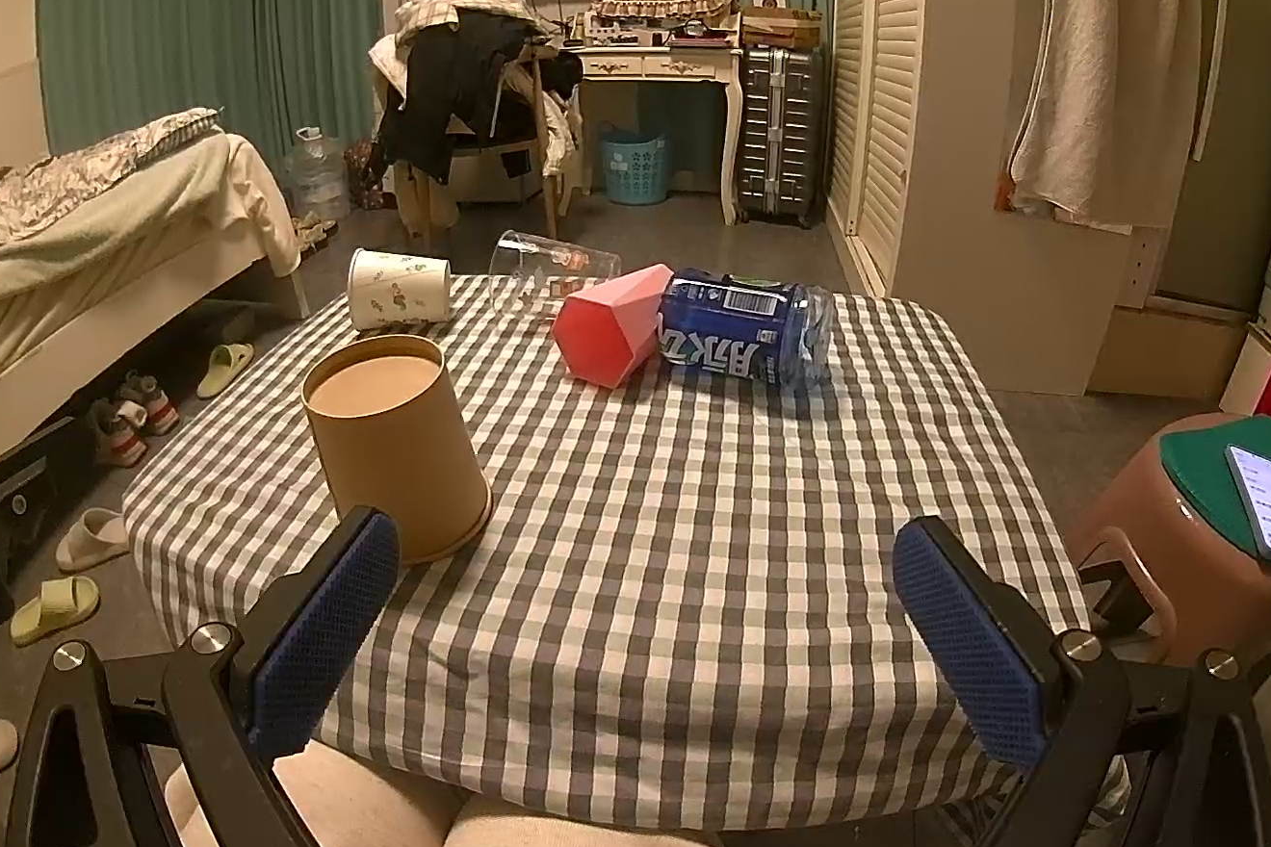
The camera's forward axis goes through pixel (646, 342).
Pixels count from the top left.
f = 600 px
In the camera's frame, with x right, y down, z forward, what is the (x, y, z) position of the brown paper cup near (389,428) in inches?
(-4.4, 1.4, 9.2)
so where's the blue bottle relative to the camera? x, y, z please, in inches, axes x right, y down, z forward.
(2.4, -0.4, 14.7)
